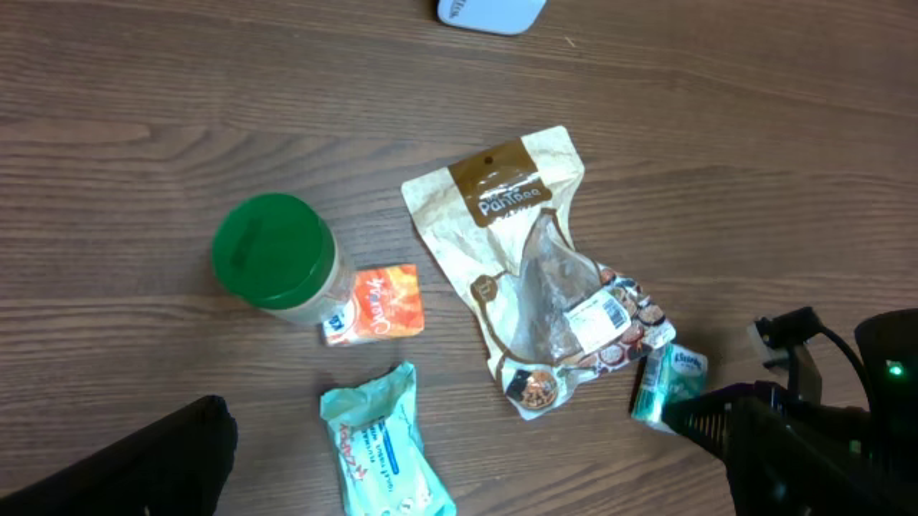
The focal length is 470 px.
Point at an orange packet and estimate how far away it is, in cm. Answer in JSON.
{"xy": [376, 303], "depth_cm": 34.2}
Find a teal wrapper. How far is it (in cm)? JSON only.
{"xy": [383, 445], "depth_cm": 32.8}
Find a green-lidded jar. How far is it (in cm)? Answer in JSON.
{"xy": [273, 254], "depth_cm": 26.6}
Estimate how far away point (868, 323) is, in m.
0.29
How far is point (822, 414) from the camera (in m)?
0.32
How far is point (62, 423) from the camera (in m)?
0.30
